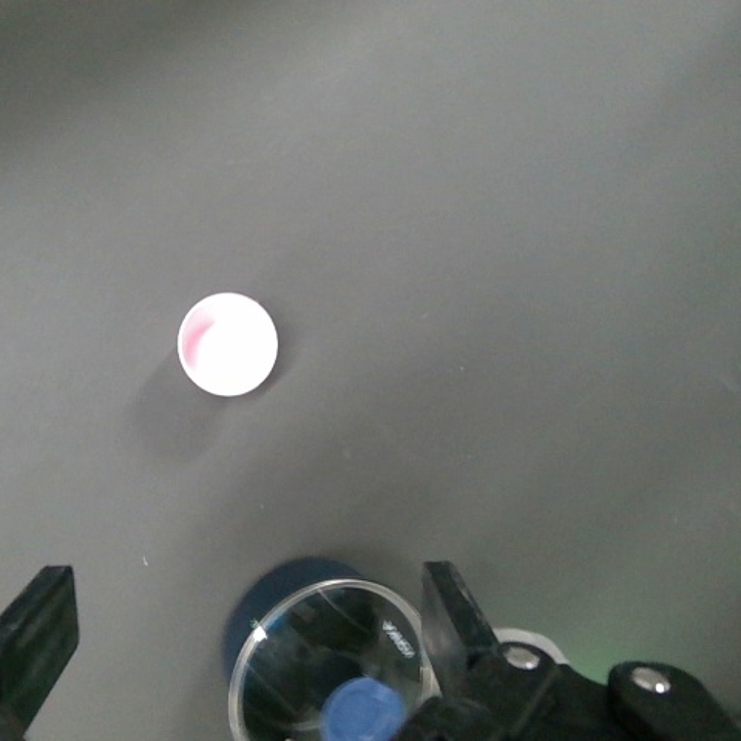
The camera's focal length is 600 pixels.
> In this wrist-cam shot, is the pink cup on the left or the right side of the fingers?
Left
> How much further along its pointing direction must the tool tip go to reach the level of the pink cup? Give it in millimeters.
344 mm
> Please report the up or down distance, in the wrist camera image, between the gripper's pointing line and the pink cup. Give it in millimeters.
Up 62 mm
